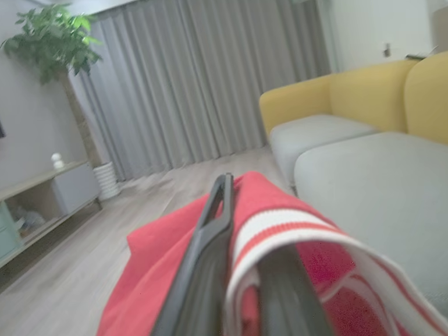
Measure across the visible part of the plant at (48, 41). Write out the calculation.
True span ~ 62.4 cm
Edges: (40, 8), (58, 77)
Span in pixels = sqrt((58 - 40)**2 + (77 - 8)**2) = 71 px
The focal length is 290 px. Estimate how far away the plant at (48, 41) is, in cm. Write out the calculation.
Depth = focal length * true span / span in pixels = 290 * 62.4 / 71 = 254.9 cm
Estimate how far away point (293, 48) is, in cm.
335.9
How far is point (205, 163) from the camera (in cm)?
349.6
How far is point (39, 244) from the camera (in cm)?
218.0
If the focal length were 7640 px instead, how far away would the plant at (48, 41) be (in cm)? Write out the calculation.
Depth = focal length * true span / span in pixels = 7640 * 62.4 / 71 = 6714.6 cm
